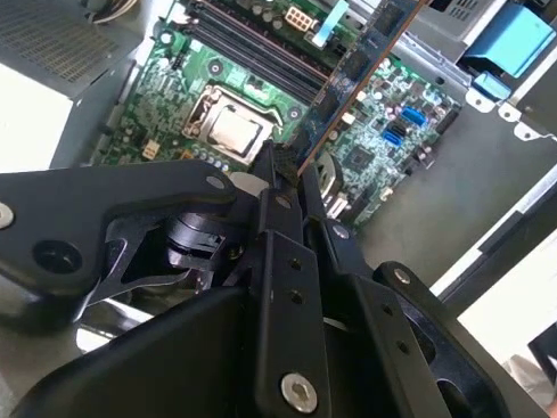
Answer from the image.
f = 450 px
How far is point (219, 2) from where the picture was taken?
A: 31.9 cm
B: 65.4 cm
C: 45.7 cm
A
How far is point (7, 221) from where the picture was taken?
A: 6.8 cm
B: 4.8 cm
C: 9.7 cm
A
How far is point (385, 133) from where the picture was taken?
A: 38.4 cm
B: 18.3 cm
A
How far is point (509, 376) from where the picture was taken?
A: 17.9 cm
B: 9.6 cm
B
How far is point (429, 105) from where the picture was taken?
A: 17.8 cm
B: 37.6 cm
B
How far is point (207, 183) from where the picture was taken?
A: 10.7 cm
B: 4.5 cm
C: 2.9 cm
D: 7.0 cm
A
